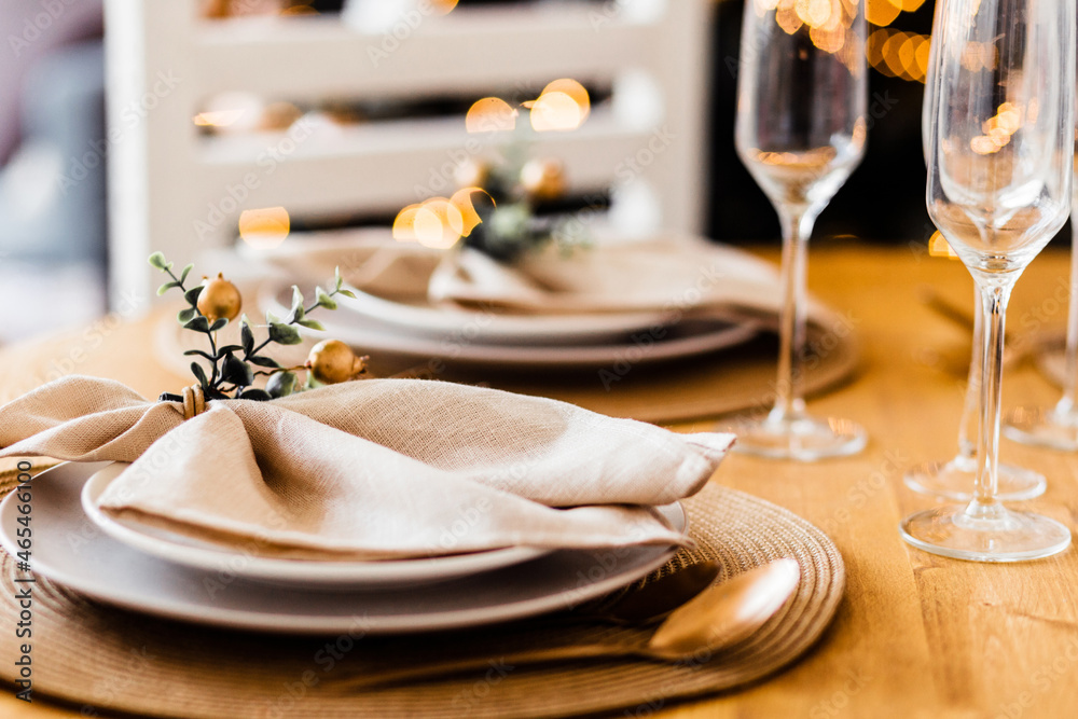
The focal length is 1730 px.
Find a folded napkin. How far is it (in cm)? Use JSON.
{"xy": [554, 277], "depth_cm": 104.7}
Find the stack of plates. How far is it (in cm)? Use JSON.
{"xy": [489, 326], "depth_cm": 94.4}
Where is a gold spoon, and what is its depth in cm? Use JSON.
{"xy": [666, 644], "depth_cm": 62.6}
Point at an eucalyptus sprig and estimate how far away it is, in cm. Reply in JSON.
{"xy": [248, 351], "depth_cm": 71.9}
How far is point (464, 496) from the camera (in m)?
0.634
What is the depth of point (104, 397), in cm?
73.0
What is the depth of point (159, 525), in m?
0.627
